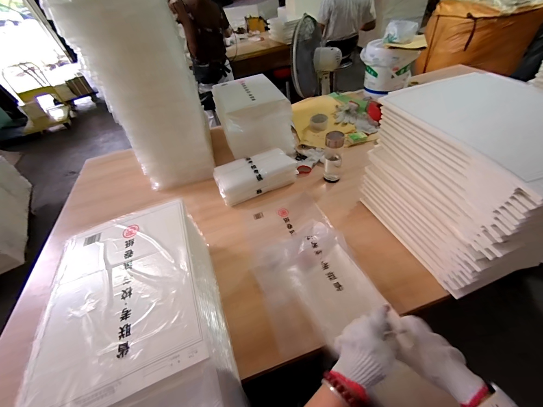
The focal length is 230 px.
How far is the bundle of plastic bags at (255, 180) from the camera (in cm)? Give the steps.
Edges: (218, 189), (295, 160)
Real span ≈ 33.0 cm
Span in the image = √((295 − 218)² + (189 − 160)²) = 82 px
Depth = focal length × real span ÷ span in the image = 230 × 33.0 ÷ 82 = 92.6 cm
